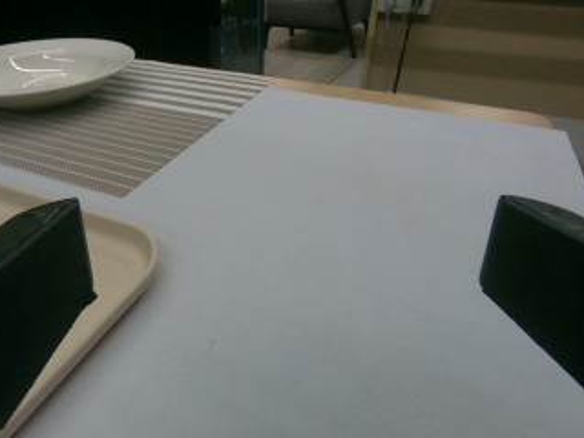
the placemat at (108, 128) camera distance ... 36.0 cm
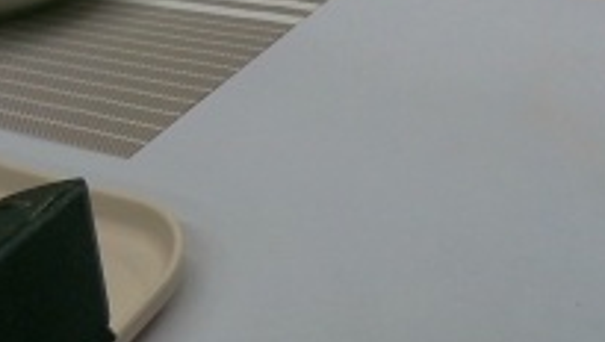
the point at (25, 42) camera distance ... 40.1 cm
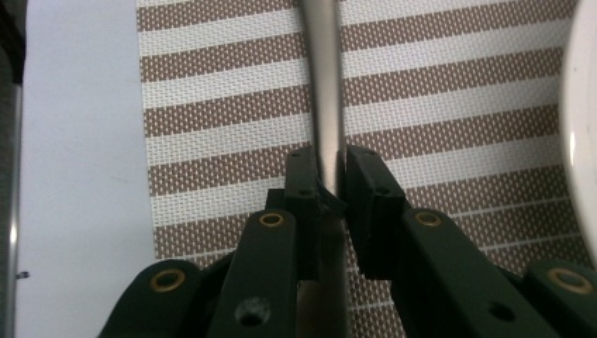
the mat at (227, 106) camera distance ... 11.8 cm
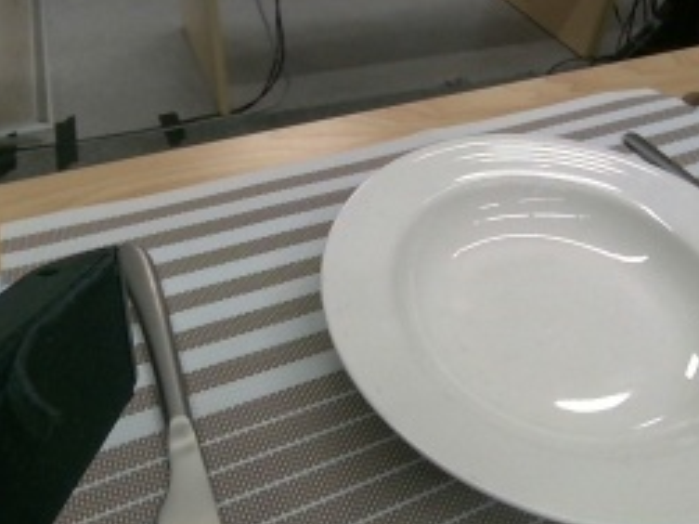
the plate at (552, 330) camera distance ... 27.5 cm
